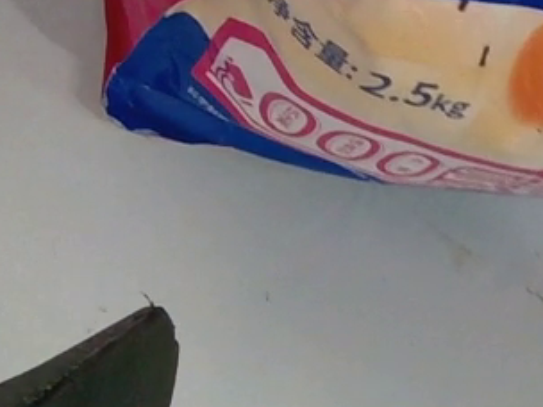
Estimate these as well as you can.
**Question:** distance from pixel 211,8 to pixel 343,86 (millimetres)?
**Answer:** 51

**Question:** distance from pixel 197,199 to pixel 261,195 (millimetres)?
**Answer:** 24

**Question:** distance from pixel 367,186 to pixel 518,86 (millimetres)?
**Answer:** 115

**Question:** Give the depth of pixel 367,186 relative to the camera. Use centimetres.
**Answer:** 30.9

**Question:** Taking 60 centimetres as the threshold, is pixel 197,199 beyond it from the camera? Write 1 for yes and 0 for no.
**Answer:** 0

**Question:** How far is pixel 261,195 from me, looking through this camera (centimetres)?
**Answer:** 29.4

